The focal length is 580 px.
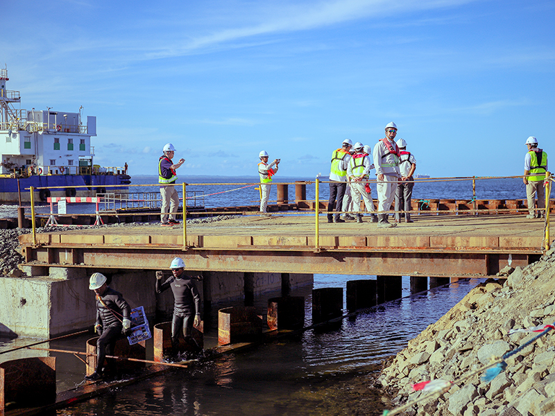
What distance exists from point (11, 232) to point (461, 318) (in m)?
13.3

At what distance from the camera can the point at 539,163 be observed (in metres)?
12.8

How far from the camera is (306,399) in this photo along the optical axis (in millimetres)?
8619

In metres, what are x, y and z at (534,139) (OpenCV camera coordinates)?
(5.64, -1.50, 12.81)

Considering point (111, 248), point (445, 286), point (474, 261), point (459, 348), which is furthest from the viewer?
point (445, 286)

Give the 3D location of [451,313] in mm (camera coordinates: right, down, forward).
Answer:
(2737, 1649, 9154)

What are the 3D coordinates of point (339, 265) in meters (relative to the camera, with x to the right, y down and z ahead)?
(1.06, 0.99, 9.92)

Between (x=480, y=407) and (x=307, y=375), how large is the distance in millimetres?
4180

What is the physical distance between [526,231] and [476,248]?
1623 millimetres

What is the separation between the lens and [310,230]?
1191 cm

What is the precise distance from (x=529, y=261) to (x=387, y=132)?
426cm

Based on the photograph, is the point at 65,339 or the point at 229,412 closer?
the point at 229,412

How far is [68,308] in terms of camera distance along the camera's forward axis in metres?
12.7

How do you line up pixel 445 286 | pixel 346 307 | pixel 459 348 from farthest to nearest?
pixel 445 286 > pixel 346 307 > pixel 459 348

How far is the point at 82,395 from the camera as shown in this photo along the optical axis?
844 centimetres

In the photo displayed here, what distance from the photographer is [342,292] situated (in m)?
15.3

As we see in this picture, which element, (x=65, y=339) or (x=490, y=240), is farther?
(x=65, y=339)

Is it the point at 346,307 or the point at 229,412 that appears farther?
the point at 346,307

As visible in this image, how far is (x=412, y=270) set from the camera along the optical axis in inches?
371

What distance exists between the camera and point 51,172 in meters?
60.1

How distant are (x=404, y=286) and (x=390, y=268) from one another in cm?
1171

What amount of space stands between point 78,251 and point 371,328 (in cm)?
682

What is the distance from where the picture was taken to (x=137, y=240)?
36.9ft
